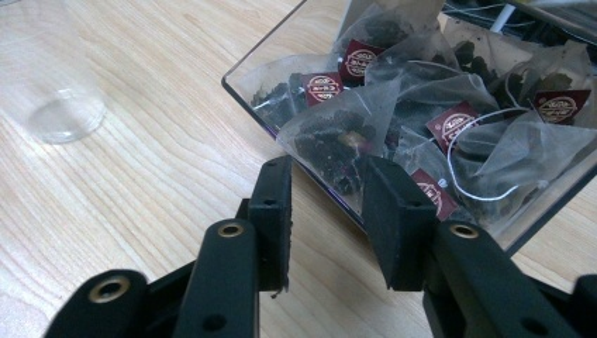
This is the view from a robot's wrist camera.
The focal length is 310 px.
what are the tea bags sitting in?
the tea bags are in a clear plastic container.
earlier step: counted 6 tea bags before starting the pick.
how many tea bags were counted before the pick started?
6 tea bags were counted before the pick started.
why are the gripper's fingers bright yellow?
they aren't, they're black
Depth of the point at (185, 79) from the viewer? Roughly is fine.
around 10 in
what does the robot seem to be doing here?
picking up a tea bag
